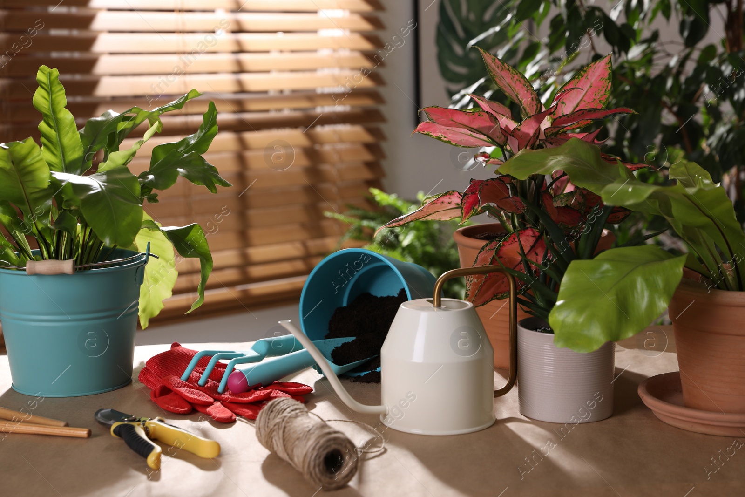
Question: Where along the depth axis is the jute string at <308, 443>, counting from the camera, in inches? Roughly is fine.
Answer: The range from the camera to the jute string at <308, 443> is 41 inches.

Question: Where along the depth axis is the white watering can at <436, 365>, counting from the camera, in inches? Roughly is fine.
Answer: The range from the camera to the white watering can at <436, 365> is 44 inches.

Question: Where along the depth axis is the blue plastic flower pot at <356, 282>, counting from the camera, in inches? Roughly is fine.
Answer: The range from the camera to the blue plastic flower pot at <356, 282> is 57 inches.

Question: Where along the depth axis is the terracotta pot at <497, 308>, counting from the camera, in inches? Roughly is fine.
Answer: The range from the camera to the terracotta pot at <497, 308> is 53 inches.

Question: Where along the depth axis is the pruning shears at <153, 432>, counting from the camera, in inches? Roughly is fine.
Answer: The range from the camera to the pruning shears at <153, 432> is 45 inches.

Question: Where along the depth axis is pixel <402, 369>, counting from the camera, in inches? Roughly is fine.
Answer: The range from the camera to pixel <402, 369> is 45 inches.

